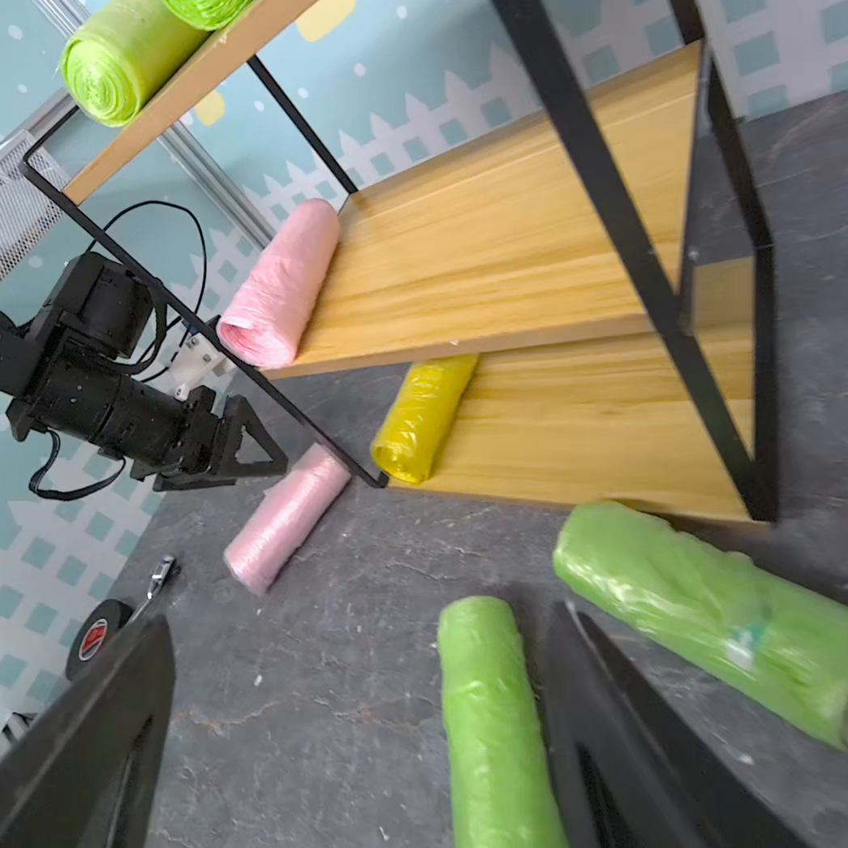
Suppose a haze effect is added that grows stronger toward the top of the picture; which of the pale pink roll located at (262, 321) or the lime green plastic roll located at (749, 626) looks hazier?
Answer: the pale pink roll
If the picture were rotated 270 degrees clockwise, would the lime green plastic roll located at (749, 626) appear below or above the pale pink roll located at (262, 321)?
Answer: above
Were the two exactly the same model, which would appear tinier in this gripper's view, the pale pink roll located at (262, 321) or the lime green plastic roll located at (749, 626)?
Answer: the pale pink roll
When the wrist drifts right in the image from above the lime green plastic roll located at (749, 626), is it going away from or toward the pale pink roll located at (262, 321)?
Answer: away from
